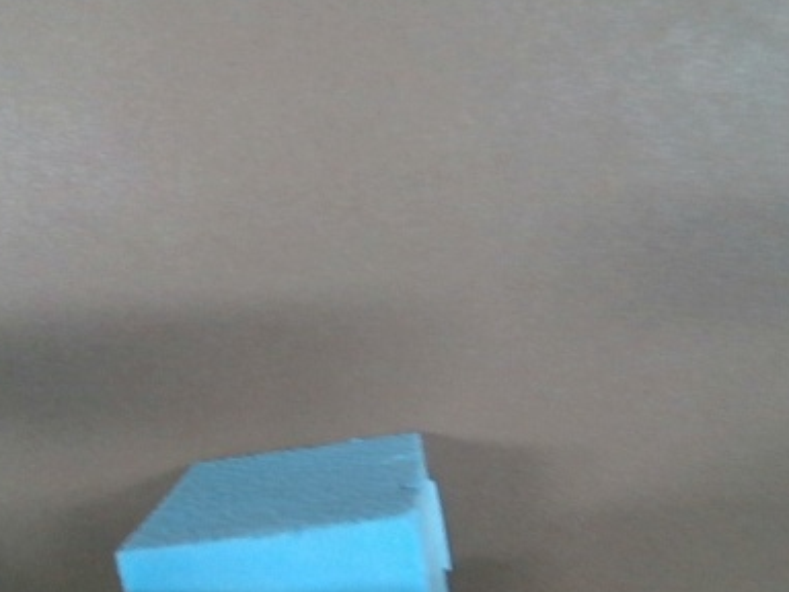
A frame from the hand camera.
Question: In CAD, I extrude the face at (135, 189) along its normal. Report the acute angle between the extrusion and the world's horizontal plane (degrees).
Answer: 90

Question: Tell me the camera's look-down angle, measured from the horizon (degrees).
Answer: 85

